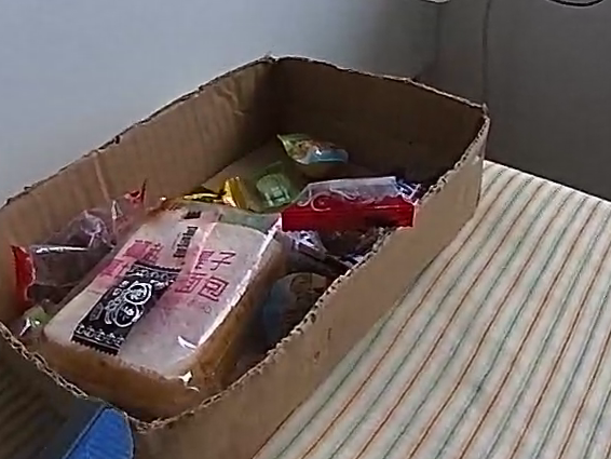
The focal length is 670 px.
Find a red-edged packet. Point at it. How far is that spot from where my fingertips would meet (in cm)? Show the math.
Where the fingertips would meet: pixel (392, 409), depth ≈ 12.9 cm
Red-edged packet: pixel (343, 204), depth ≈ 27.9 cm
Forward = object depth - fingertip depth = 27.9 - 12.9 = 15.0 cm
Right of the fingertips ≈ -1.9 cm
Down from the fingertips ≈ -4.6 cm
Distance = √(forward² + right² + down²) = √(15.0² + (-1.9)² + (-4.6)²) = 15.8 cm
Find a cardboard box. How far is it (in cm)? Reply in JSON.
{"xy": [397, 126], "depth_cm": 40.2}
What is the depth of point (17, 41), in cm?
33.7
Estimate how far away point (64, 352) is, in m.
0.253
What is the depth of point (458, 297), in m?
0.336
